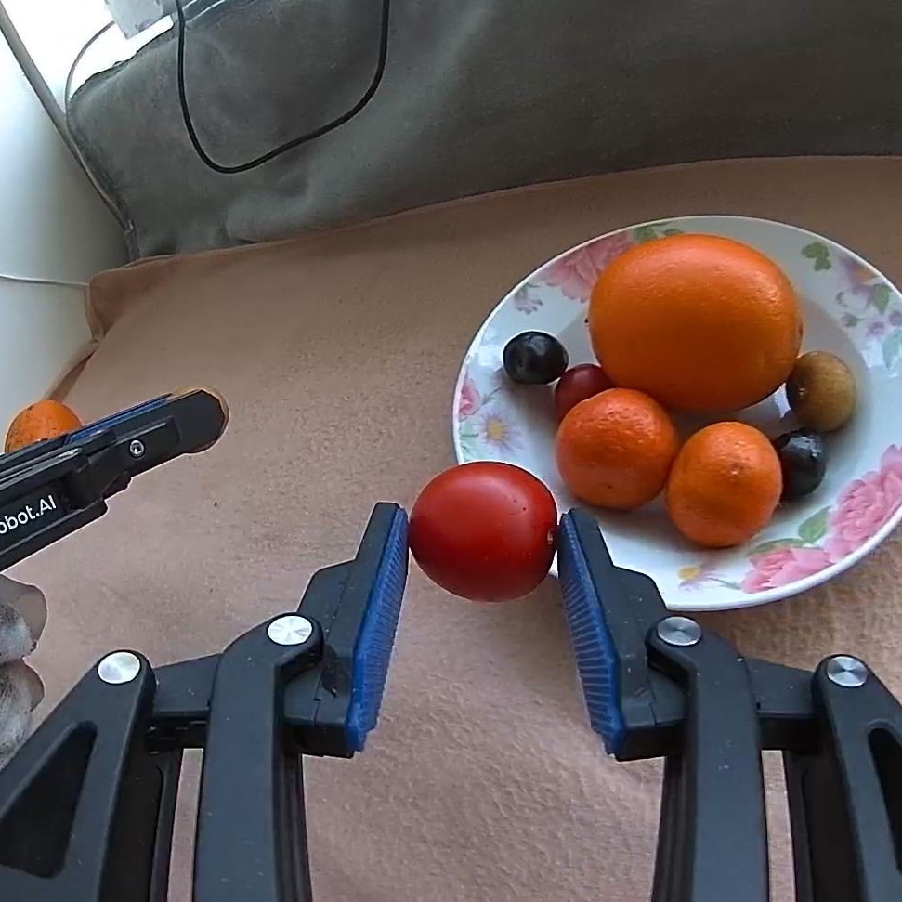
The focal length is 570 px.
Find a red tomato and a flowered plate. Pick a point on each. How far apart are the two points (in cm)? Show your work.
Red tomato: pixel (484, 522), depth ≈ 11.6 cm
Flowered plate: pixel (856, 317), depth ≈ 18.6 cm
Offset across the image ≈ 15.5 cm
Depth offset = 18.6 − 11.6 = 7.0 cm
Straight-line distance = √(offset across the image² + depth offset²) = √(15.5² + 7.0²) = 17.0 cm
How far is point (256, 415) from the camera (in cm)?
29.7
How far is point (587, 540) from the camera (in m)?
0.105
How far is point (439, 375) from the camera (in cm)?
27.0
